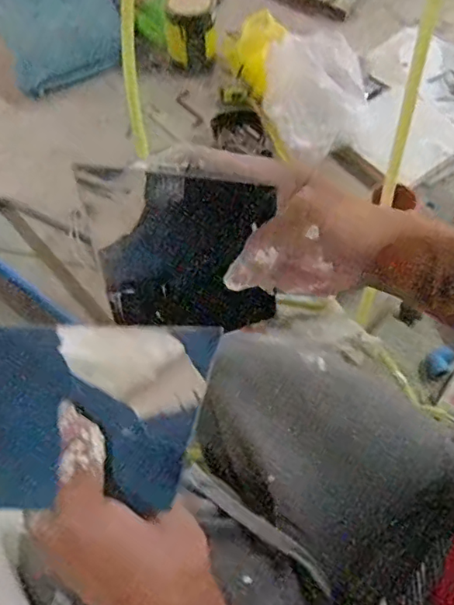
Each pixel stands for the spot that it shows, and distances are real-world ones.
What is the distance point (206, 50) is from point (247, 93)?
4.61 inches

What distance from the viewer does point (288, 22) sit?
127.9cm

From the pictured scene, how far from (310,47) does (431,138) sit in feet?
0.88

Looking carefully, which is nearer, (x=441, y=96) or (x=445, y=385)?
(x=445, y=385)

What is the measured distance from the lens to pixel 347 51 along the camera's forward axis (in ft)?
3.44

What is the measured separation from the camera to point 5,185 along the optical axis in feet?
3.25

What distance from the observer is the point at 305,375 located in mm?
551

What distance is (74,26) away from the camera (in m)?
1.09

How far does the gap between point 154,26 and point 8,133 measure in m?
0.37

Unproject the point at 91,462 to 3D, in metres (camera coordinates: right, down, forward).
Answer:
(-0.068, 0.081, 0.275)

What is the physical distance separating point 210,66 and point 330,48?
0.859 ft

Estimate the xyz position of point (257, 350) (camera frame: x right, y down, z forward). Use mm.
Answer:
(31, 50, 563)

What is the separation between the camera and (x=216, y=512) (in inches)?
17.66

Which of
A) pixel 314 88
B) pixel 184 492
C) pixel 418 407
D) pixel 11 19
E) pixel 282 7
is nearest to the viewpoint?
pixel 184 492

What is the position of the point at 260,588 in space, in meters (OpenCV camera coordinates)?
(0.024, 0.206, 0.392)

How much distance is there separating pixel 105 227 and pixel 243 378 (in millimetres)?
299

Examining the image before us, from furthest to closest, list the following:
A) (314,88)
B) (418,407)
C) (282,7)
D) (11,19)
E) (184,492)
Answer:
(282,7) → (11,19) → (314,88) → (418,407) → (184,492)

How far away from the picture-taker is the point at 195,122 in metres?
1.06

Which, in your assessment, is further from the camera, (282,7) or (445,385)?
(282,7)

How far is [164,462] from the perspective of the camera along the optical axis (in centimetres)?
29.1

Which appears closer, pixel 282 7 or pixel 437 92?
pixel 437 92

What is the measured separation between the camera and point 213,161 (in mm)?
280

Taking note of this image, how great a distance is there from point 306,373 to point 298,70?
0.64m
